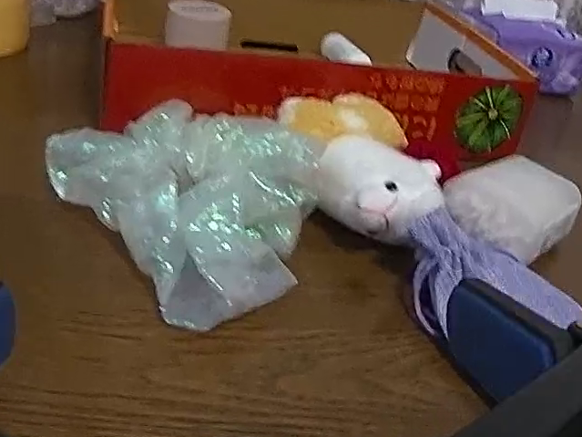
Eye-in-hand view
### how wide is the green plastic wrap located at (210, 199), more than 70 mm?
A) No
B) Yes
B)

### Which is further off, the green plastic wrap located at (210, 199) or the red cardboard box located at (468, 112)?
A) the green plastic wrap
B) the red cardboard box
B)

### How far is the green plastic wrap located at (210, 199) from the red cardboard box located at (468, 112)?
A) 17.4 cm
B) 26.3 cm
B)

